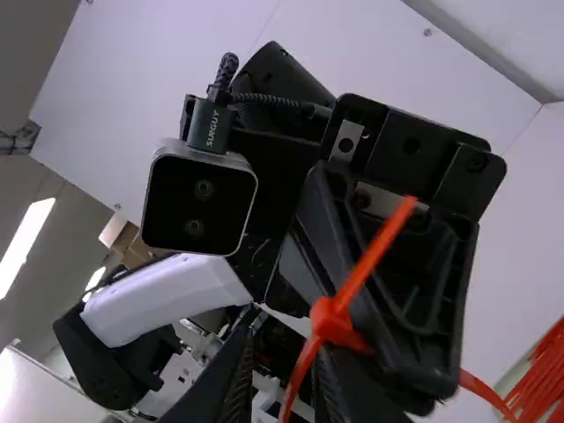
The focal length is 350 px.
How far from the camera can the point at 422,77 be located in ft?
2.484

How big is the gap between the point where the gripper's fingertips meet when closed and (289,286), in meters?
0.057

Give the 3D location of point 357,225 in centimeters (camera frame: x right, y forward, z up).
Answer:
(2.3, 10.9, -0.3)

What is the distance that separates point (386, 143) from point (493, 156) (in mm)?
37

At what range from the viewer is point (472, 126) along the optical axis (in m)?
0.767

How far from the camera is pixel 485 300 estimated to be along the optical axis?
55.7 cm

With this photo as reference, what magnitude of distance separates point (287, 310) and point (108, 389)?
0.924 feet

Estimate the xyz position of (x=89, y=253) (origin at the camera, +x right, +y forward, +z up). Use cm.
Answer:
(-209.9, 371.8, -40.9)

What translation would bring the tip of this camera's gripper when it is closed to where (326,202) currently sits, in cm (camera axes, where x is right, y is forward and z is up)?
(1.4, 2.0, 3.9)

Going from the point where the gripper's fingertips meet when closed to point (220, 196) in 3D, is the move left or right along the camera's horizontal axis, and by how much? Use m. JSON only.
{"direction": "left", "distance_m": 0.025}

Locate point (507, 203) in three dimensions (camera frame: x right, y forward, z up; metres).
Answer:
(0.430, 0.658, 0.024)

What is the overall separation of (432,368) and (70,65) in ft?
3.177

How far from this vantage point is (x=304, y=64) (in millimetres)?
767

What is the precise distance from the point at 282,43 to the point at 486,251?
596 millimetres

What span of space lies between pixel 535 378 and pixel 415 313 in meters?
0.442

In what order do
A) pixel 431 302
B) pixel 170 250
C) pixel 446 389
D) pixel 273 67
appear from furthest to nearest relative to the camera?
pixel 273 67, pixel 170 250, pixel 431 302, pixel 446 389

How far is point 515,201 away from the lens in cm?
64.0

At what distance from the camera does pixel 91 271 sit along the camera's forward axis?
390.2 cm

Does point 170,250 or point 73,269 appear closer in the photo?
point 170,250

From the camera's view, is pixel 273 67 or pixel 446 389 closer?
pixel 446 389

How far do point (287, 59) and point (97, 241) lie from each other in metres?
4.071

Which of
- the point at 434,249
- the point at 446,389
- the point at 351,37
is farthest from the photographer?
the point at 351,37

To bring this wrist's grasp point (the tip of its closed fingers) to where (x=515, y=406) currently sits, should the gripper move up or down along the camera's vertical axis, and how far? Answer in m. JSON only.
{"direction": "down", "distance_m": 0.195}

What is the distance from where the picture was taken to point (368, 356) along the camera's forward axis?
73mm

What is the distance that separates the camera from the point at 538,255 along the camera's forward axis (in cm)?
51.7

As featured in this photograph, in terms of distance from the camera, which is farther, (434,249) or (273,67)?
(273,67)

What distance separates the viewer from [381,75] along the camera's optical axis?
76.1cm
